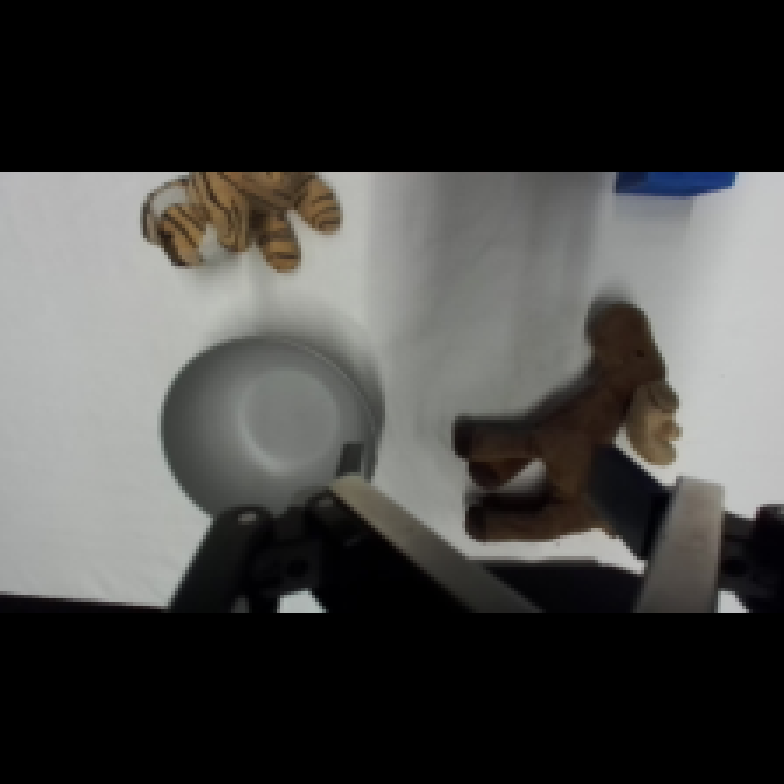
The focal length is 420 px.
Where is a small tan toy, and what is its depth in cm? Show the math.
Pixel: (197, 215)
Opposite edges: (145, 222), (337, 222)
Size in the image = 337 - 145 = 192 px
True size ≈ 13.5 cm
Distance from the camera = focal length × true size / size in the image = 420 × 13.5 / 192 = 29.5 cm
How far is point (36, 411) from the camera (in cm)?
41.0
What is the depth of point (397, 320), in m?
0.360
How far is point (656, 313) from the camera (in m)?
0.343
